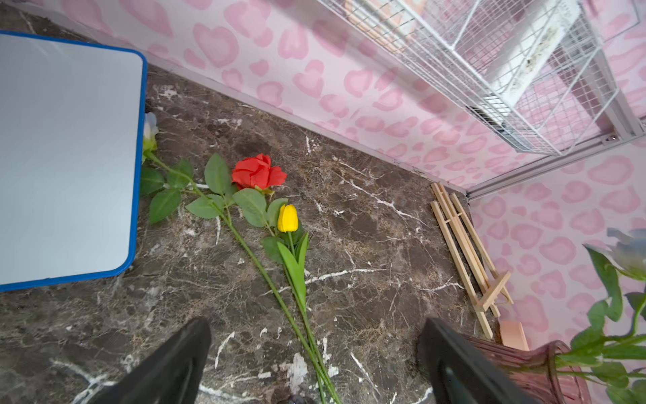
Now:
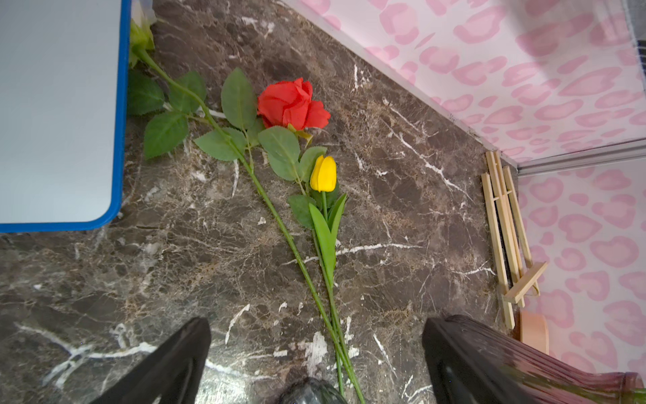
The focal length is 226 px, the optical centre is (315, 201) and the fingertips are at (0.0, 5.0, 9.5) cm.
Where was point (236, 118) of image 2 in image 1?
[216, 187]
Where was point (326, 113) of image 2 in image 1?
[283, 174]
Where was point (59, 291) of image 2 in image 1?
[83, 330]
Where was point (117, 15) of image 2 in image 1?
[134, 136]
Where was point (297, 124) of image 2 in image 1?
[261, 185]
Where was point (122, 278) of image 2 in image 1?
[131, 316]
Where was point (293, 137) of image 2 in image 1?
[259, 194]
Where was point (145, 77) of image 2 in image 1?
[150, 168]
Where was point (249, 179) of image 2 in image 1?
[228, 230]
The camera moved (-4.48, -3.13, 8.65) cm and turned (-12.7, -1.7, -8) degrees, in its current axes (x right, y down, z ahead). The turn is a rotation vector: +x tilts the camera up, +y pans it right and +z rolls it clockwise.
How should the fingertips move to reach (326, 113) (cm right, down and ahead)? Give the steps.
Same point in image 1: (283, 174)
Lens distortion: small
With the camera's turn undone = (283, 174) rotated by (12.7, 1.7, 8) degrees = (296, 117)
Parallax in x = 296 - 326 = -30 px
Pixels from centre = 296 - 315 = -19 px
Depth = (focal length * move right - pixels from centre * move ahead) / parallax = (226 * (-4.48) - (-19) * 8.65) / (-30) = (-1012.48 - (-164.35)) / (-30) = -848.13 / (-30) = 28.3 cm
Right of the camera ≈ 1.3 cm
Down from the camera ≈ -10.2 cm
From the fingertips = (right, down, depth) - fingertips = (1.3, -10.2, 28.3) - (0.0, 5.0, 9.5) = (1.3, -15.2, 18.8) cm
Between the fingers? no
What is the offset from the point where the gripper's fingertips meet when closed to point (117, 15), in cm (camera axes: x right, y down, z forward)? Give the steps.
Same point in image 1: (134, 136)
Lens distortion: small, but non-square pixels can throw off triangulation
Depth by eye ≈ 18.6 cm
Right of the camera ≈ -16.3 cm
Down from the camera ≈ -14.4 cm
From the fingertips = (right, down, depth) - fingertips = (-16.3, -14.4, 18.6) - (0.0, 5.0, 9.5) = (-16.3, -19.4, 9.1) cm
Between the fingers? no
